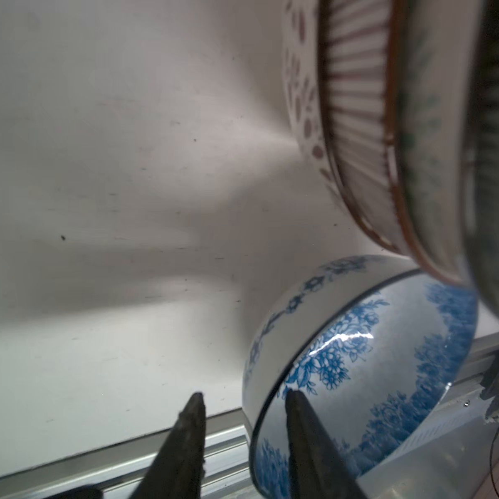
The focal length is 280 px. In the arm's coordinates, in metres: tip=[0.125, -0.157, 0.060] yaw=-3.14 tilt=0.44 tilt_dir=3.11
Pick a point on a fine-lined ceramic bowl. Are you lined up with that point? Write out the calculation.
Fine-lined ceramic bowl: at (364, 338)
Where the gripper would land: (249, 404)
Offset right in the image ~ 0.078 m
Offset up in the image ~ -0.023 m (as if seen from straight overhead; perspective puts the point's pixel above the landing spot)
Image right, in the arm's axes = (cos(yaw), sin(yaw)) = (cos(-3.14), sin(-3.14)) = (-1.000, -0.002)
Image up, in the arm's axes = (-sin(yaw), cos(yaw)) = (0.002, -1.000)
Move = offset right * image right + offset up * image up = 0.078 * (-1.000, -0.002) + (-0.023) * (0.002, -1.000) = (-0.078, 0.023) m
New position = tip + move = (0.125, -0.157) + (-0.078, 0.023) = (0.047, -0.134) m
Length of the move = sqrt((-0.078)**2 + 0.023**2) = 0.081 m
Lined up (within 0.02 m)? 0.081 >= 0.02, so no
